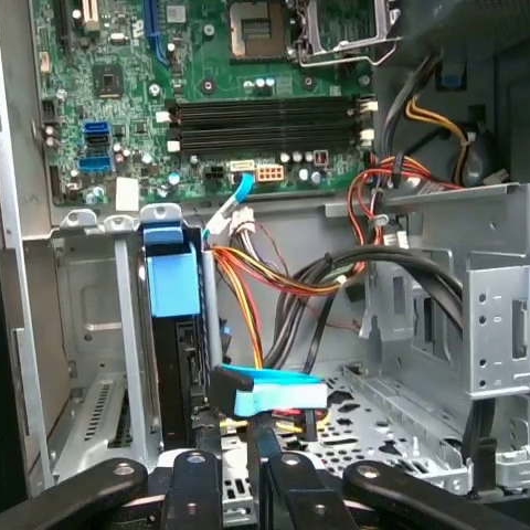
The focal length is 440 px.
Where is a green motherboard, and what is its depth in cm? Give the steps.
Location: (128, 66)
Edges: (42, 102), (354, 102)
Size in pixels = 354 - 42 = 312 px
Actual size ≈ 22.5 cm
Distance from the camera = focal length × actual size / size in pixels = 440 × 22.5 / 312 = 31.7 cm
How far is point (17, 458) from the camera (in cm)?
17.1
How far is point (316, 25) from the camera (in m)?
0.313
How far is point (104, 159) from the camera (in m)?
0.312
